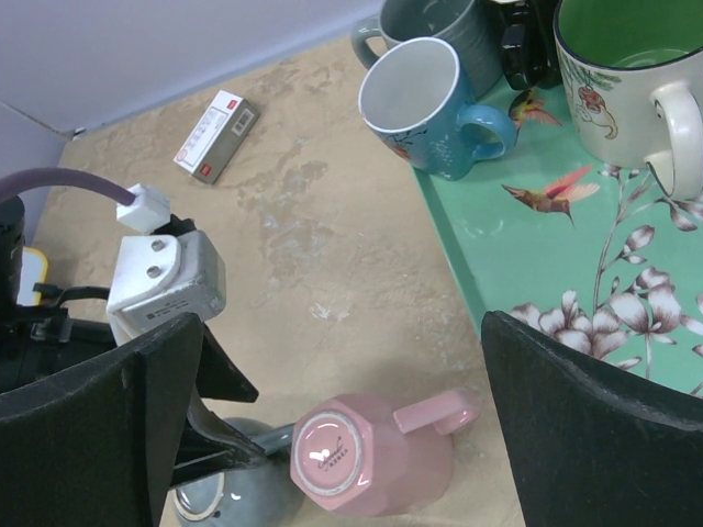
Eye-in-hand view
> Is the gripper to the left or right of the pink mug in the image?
Left.
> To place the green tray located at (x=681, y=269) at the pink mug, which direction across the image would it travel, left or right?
Left.
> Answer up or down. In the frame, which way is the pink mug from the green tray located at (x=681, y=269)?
Down.
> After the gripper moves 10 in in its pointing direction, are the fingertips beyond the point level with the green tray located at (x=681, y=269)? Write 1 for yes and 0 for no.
1
